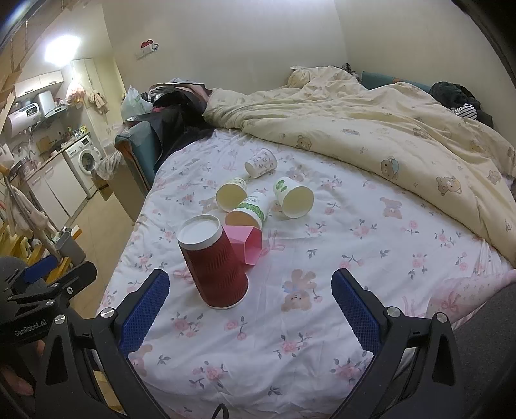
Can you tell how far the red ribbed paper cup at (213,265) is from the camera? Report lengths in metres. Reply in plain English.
The z-distance from the camera to the red ribbed paper cup at (213,265) is 0.240 m.
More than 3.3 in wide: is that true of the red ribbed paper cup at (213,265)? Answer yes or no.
No.
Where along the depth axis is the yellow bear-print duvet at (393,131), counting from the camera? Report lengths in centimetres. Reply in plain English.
Measured from the camera, the yellow bear-print duvet at (393,131) is 45.8 cm away.
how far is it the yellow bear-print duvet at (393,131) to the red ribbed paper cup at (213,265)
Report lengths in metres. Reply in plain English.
The distance separating the yellow bear-print duvet at (393,131) and the red ribbed paper cup at (213,265) is roughly 0.624 m.
